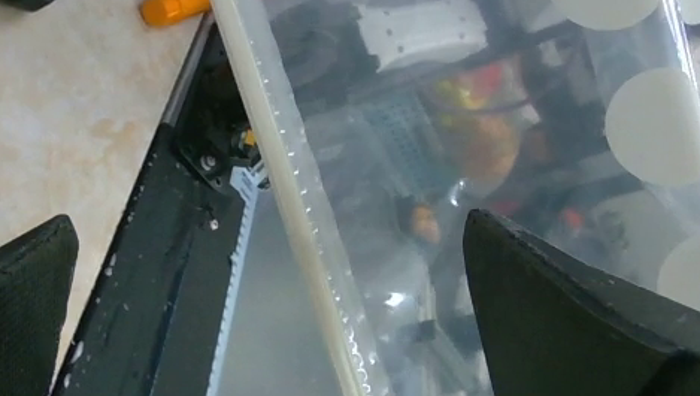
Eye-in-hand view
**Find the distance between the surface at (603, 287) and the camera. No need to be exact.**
0.10 metres

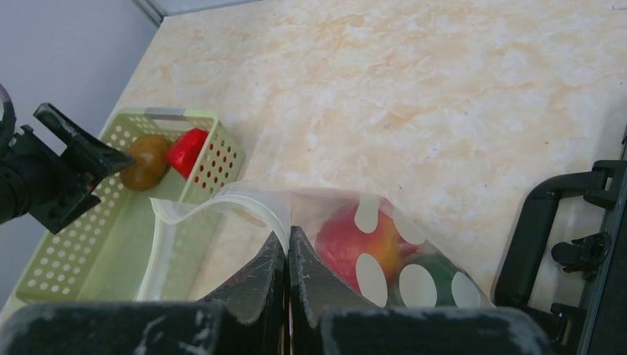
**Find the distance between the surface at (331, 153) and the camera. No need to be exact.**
0.45 metres

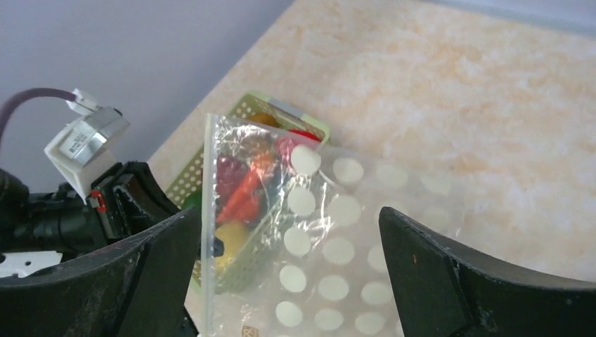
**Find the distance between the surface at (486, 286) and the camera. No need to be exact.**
0.07 metres

